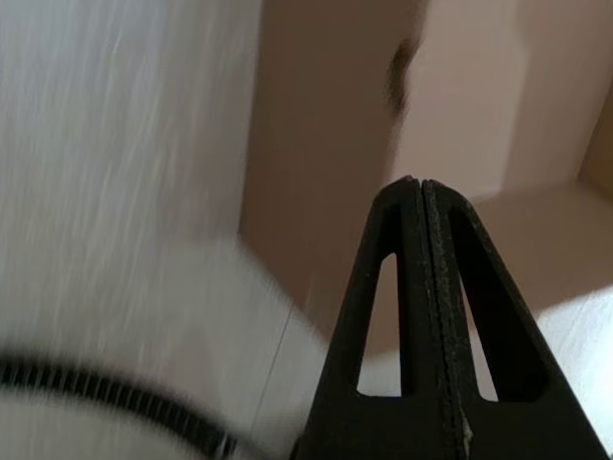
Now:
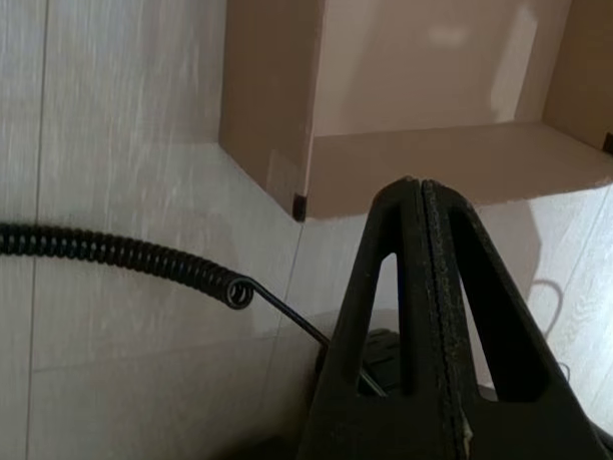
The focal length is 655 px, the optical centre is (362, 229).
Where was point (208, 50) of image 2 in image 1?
[188, 140]
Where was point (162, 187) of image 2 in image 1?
[125, 294]
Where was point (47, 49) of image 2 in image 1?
out of view
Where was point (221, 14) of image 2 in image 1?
[206, 98]
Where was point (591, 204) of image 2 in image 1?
hidden
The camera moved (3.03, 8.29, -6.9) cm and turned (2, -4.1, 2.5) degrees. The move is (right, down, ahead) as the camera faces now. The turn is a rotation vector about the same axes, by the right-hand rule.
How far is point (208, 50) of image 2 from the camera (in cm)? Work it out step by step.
Match in image 1: (188, 140)
Lens distortion: small
Corrected for the turn = (188, 140) rotated by (-2, 4.1, -2.5) degrees = (235, 171)
Parallax in y = 171 − 50 = 121 px
Pixels from centre = 171 − 229 = -58 px
Depth = (focal length × move down − pixels from centre × move ahead) ÷ parallax = (655 × 8.29 − (-58) × (-6.9)) ÷ 121 = (5429.95 − 400.2) ÷ 121 = 5029.75 ÷ 121 = 41.6 cm
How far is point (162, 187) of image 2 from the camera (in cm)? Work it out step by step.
Match in image 1: (125, 294)
Lens distortion: small
Corrected for the turn = (125, 294) rotated by (-2, 4.1, -2.5) degrees = (179, 325)
Parallax in y = 325 − 187 = 138 px
Pixels from centre = 325 − 229 = 96 px
Depth = (focal length × move down − pixels from centre × move ahead) ÷ parallax = (655 × 8.29 − 96 × (-6.9)) ÷ 138 = (5429.95 − (-662.4)) ÷ 138 = 6092.35 ÷ 138 = 44.1 cm
